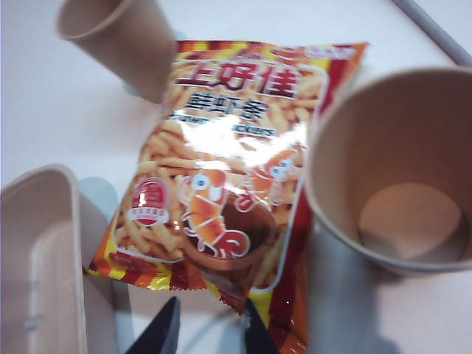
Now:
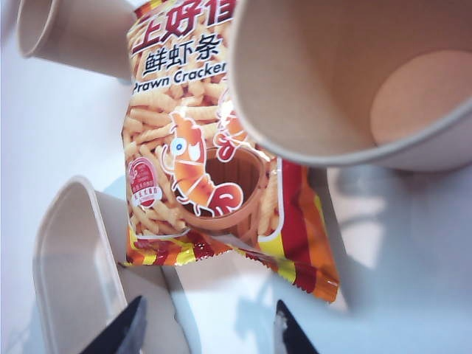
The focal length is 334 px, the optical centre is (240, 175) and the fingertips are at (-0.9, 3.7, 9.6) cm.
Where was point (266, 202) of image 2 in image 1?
[268, 259]
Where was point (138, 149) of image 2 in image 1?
[156, 169]
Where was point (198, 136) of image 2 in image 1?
[222, 180]
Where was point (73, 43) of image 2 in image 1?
[118, 47]
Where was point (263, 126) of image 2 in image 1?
[323, 205]
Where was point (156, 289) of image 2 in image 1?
[105, 304]
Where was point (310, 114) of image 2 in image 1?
[338, 201]
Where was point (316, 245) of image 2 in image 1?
[298, 309]
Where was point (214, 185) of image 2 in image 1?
[224, 228]
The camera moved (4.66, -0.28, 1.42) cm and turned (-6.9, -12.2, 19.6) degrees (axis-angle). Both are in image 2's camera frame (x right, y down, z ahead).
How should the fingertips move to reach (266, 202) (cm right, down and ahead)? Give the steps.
In image 1: (268, 259)
Lens distortion: small
Without the rotation = (268, 259) rotated by (6.9, 12.2, -19.6) degrees = (360, 194)
Disparity in x = 360 − 266 = 94 px
Pixels from centre = 360 − 240 = 120 px
Depth = (focal length × move right − pixels from centre × move ahead) ÷ disparity = (334 × 4.66 − 120 × 1.42) ÷ 94 = (1556.44 − 170.4) ÷ 94 = 1386.04 ÷ 94 = 14.7 cm
Right of the camera = (x − centre x) × depth ÷ focal length = (266 − 240) × 14.7 ÷ 334 = 1.1 cm
Down from the camera = (y − centre y) × depth ÷ focal length = (202 − 175) × 14.7 ÷ 334 = 1.2 cm
From the fingertips = (right, down, depth) − fingertips = (1.1, 1.2, 14.7) − (-0.9, 3.7, 9.6) = (2.0, -2.5, 5.1) cm
Between the fingers? no
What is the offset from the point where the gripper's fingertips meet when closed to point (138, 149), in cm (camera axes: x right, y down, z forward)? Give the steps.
In image 1: (156, 169)
Lens distortion: small
Without the rotation = (156, 169) rotated by (6.9, 12.2, -19.6) degrees = (223, 146)
Disparity in x = 223 − 138 = 85 px
Pixels from centre = 223 − 240 = -17 px
Depth = (focal length × move right − pixels from centre × move ahead) ÷ disparity = (334 × 4.66 − (-17) × 1.42) ÷ 85 = (1556.44 − (-24.14)) ÷ 85 = 1580.58 ÷ 85 = 18.6 cm
Right of the camera = (x − centre x) × depth ÷ focal length = (138 − 240) × 18.6 ÷ 334 = -5.7 cm
Down from the camera = (y − centre y) × depth ÷ focal length = (149 − 175) × 18.6 ÷ 334 = -1.4 cm
From the fingertips = (right, down, depth) − fingertips = (-5.7, -1.4, 18.6) − (-0.9, 3.7, 9.6) = (-4.8, -5.1, 9.0) cm
Between the fingers? no
